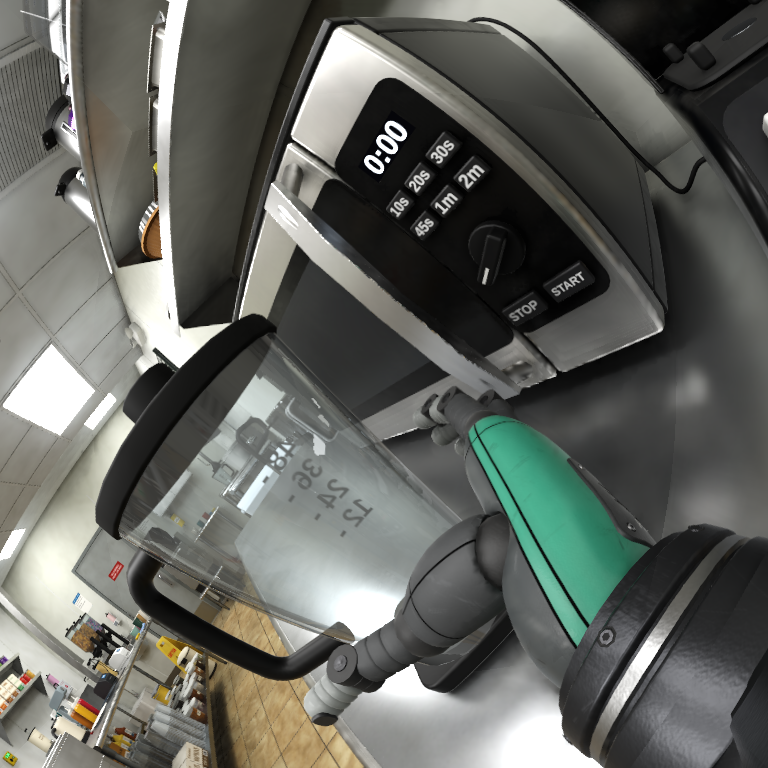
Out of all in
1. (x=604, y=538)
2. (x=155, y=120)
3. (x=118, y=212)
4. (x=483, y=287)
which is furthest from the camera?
(x=118, y=212)

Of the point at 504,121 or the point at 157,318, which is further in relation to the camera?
the point at 157,318

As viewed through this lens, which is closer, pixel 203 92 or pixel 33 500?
pixel 203 92

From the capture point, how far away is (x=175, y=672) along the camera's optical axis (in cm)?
364.3

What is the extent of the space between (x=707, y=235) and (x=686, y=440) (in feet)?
0.681

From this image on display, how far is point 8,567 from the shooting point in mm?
2870

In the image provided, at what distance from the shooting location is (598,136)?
11.29 inches

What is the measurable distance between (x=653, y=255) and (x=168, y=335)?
106.10 inches

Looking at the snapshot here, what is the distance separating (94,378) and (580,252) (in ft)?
11.927

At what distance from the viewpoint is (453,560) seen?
9.0 centimetres

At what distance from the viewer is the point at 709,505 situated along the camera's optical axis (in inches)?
4.78

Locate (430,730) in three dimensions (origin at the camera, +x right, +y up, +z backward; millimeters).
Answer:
(27, -204, -151)

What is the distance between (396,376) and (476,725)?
0.320 m

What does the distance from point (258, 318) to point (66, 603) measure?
6.264 meters

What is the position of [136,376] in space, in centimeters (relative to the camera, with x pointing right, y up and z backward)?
(-353.4, 10.7, -451.0)

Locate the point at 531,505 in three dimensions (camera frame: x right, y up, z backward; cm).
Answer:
(3.7, -3.0, -8.5)

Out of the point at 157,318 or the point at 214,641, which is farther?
the point at 157,318

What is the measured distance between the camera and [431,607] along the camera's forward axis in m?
0.092

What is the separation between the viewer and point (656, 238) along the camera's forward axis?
0.250 metres

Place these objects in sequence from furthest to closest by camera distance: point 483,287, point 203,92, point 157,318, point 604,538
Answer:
point 157,318 > point 203,92 > point 483,287 > point 604,538

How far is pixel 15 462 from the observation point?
74.57 inches

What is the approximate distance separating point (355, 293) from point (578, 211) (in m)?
0.151

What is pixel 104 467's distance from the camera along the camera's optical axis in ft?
13.637
